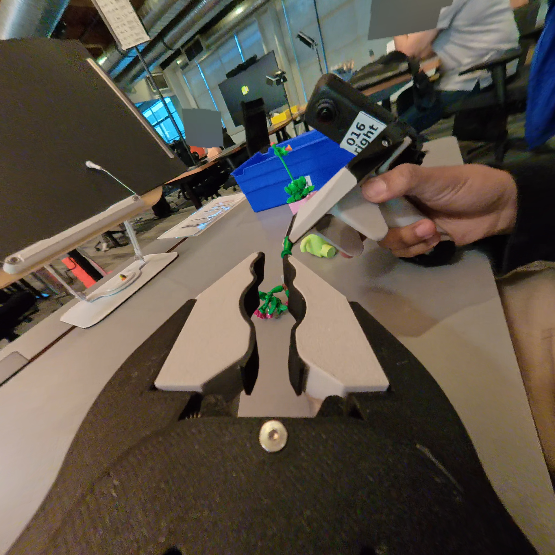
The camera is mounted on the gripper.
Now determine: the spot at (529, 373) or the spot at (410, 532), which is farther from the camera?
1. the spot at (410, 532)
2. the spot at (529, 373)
2
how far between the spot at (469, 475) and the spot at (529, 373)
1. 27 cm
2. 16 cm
2
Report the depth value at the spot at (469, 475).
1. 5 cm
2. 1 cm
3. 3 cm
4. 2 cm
1
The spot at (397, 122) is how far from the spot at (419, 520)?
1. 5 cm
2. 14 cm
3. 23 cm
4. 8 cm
3
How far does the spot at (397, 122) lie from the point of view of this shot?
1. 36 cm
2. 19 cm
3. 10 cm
2
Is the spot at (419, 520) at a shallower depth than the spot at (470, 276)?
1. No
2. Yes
2
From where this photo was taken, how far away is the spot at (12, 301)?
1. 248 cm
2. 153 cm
2
